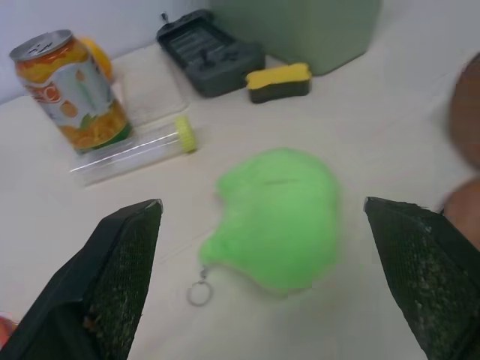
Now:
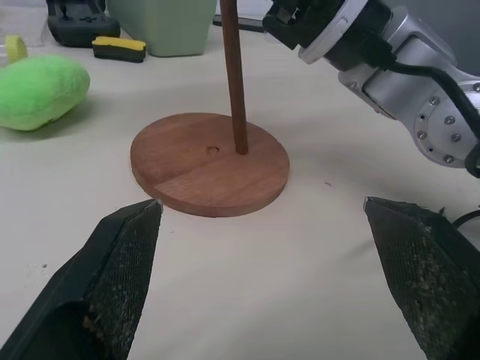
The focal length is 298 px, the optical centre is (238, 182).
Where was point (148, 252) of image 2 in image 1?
on the gripper
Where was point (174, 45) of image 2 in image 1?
[337, 54]
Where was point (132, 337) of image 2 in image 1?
on the gripper
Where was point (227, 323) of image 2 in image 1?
out of view
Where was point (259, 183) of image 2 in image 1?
out of view
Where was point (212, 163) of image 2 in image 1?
out of view
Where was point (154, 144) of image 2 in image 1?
out of view
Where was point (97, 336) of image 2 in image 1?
on the gripper
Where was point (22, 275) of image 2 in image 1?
out of view
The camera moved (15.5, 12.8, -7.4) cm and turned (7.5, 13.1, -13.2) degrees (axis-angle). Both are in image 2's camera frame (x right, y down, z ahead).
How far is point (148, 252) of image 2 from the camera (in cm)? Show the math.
In image 1: it moves with the camera, so can't triangulate
Estimated depth ≈ 8.8 cm
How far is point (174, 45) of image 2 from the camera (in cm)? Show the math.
In image 1: (337, 54)
Lens distortion: small
With the camera's turn undone = (337, 54) rotated by (-7.5, -13.1, 13.2) degrees = (283, 119)
Disparity in x = 283 - 174 = 109 px
Pixels from centre = 283 - 238 = 45 px
Depth = (focal length × move right - pixels from centre × move ahead) / disparity = (298 × 15.5 - 45 × (-7.4)) / 109 = (4619 - (-333)) / 109 = 4952 / 109 = 45.4 cm
